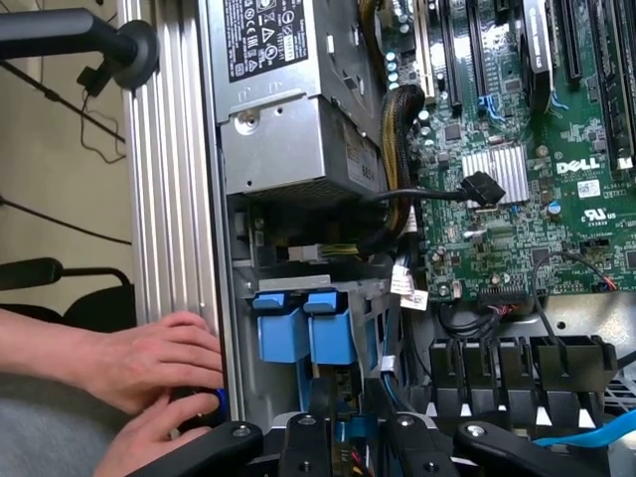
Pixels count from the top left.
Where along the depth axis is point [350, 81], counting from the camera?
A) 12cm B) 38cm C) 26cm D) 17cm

C) 26cm

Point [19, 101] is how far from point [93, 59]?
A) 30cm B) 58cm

B) 58cm

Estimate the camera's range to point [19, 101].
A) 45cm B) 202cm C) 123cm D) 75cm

B) 202cm

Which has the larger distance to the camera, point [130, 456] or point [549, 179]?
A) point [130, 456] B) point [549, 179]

A) point [130, 456]

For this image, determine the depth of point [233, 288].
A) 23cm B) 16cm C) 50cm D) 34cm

A) 23cm

